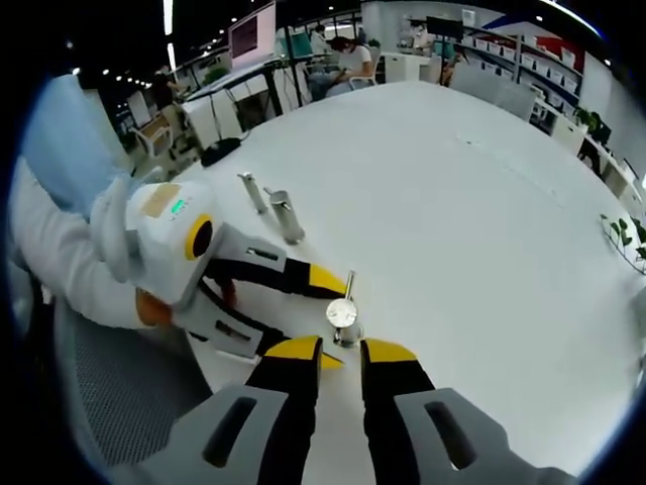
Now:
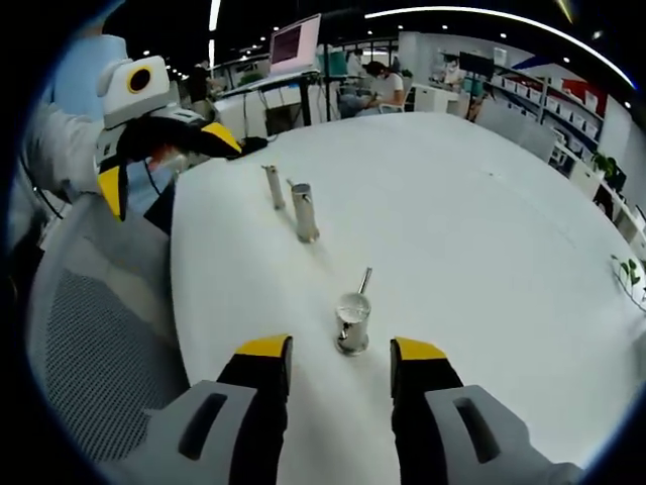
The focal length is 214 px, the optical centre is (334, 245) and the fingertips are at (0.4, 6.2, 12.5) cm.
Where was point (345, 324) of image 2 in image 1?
[337, 328]
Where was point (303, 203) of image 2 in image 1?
[283, 210]
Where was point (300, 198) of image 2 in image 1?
[279, 206]
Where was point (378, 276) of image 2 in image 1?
[364, 269]
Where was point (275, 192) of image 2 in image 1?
[255, 198]
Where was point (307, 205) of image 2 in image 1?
[287, 212]
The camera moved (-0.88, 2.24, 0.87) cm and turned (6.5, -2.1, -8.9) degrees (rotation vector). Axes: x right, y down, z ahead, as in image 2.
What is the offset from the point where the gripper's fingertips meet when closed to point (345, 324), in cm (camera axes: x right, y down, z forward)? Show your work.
Same point in image 1: (337, 328)
Lens distortion: small
Without the rotation = (337, 328) rotated by (-6.5, 2.1, 8.9) degrees = (330, 357)
Disparity in y = 357 − 324 = 33 px
Pixels from centre = 357 − 245 = 112 px
Depth = (focal length × move down − pixels from centre × move ahead) / disparity = (214 × 2.24 − 112 × 0.87) / 33 = (479.36 − 97.44) / 33 = 381.92 / 33 = 11.6 cm
Right of the camera ≈ 0.6 cm
Down from the camera ≈ 4.5 cm
Offset = (right, down, depth) − fingertips = (0.6, 4.5, 11.6) − (0.4, 6.2, 12.5) = (0.2, -1.7, -0.9) cm
Is that point where the fingertips would close? maybe
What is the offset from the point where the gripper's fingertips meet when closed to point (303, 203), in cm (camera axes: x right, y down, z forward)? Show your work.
Same point in image 1: (283, 210)
Lens distortion: small
Without the rotation = (283, 210) rotated by (-6.5, 2.1, 8.9) degrees = (296, 228)
Disparity in y = 228 − 203 = 25 px
Pixels from centre = 228 − 245 = -17 px
Depth = (focal length × move down − pixels from centre × move ahead) / disparity = (214 × 2.24 − (-17) × 0.87) / 25 = (479.36 − (-14.79)) / 25 = 494.15 / 25 = 19.8 cm
Right of the camera ≈ -3.0 cm
Down from the camera ≈ -4.0 cm
Offset = (right, down, depth) − fingertips = (-3.0, -4.0, 19.8) − (0.4, 6.2, 12.5) = (-3.4, -10.2, 7.3) cm
Is that point where the fingertips would close? no
